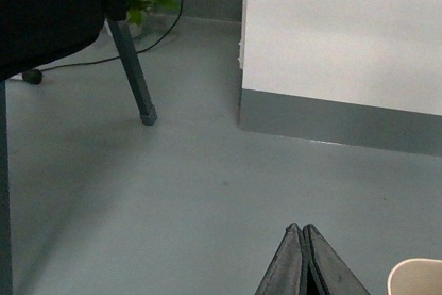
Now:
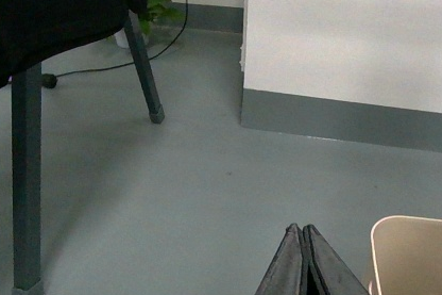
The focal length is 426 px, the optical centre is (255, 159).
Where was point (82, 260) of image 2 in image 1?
[62, 288]
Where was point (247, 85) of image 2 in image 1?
[245, 85]
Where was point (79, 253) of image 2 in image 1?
[59, 280]
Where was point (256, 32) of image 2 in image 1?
[255, 28]
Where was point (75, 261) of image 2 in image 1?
[55, 289]
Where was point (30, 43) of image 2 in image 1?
out of view
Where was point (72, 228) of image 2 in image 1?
[53, 249]
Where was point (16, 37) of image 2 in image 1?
out of view
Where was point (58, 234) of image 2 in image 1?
[37, 257]
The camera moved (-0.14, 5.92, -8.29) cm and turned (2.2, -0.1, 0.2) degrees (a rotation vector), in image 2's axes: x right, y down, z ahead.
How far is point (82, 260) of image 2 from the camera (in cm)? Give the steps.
Same point in image 1: (62, 288)
Lens distortion: small
With the camera's turn undone = (62, 288) rotated by (-2.2, 0.1, -0.2) degrees = (61, 307)
Parallax in y = 307 - 260 = 47 px
Pixels from centre = 307 - 159 = 148 px
Depth = (focal length · move down - pixels from centre · move ahead) / parallax = (426 · 5.92 - 148 · (-8.29)) / 47 = (2521.92 - (-1226.92)) / 47 = 3748.84 / 47 = 79.8 cm
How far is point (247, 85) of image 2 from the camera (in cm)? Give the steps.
Same point in image 1: (245, 85)
Lens distortion: small
With the camera's turn undone = (245, 85) rotated by (-2.2, 0.1, -0.2) degrees = (246, 102)
Parallax in y = 102 - 85 = 17 px
Pixels from centre = 102 - 159 = -57 px
Depth = (focal length · move down - pixels from centre · move ahead) / parallax = (426 · 5.92 - (-57) · (-8.29)) / 17 = (2521.92 - 472.53) / 17 = 2049.39 / 17 = 120.6 cm
